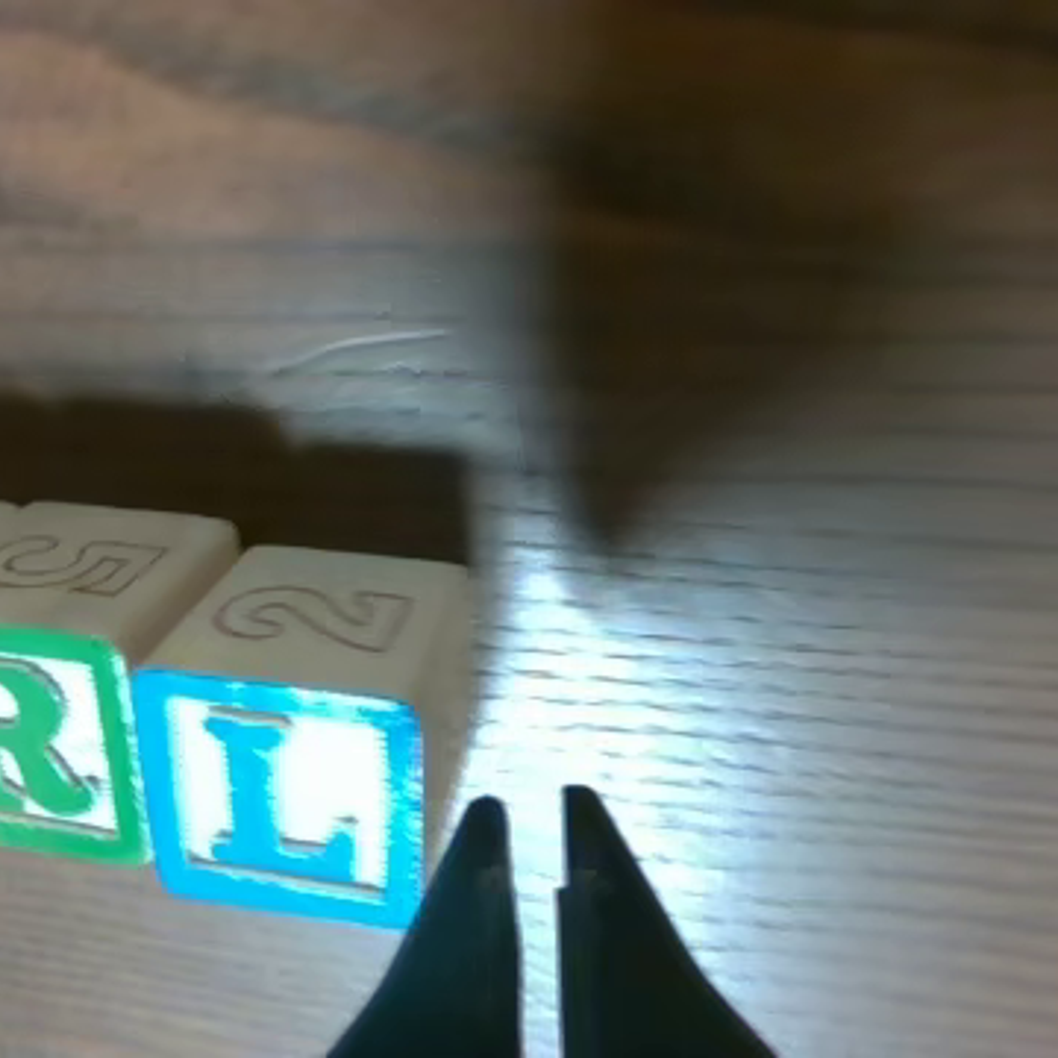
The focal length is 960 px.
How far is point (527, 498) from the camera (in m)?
0.114
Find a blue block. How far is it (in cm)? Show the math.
Pixel: (283, 765)
Edge pixels: (144, 780), (421, 817)
Size in the image = sqrt((421 - 144)**2 + (817 - 780)**2) = 279 px
Actual size ~ 3.0 cm
Distance from the camera = focal length * actual size / size in the image = 960 * 3.0 / 279 = 10.3 cm
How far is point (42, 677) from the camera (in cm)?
9.8
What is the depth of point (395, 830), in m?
0.098
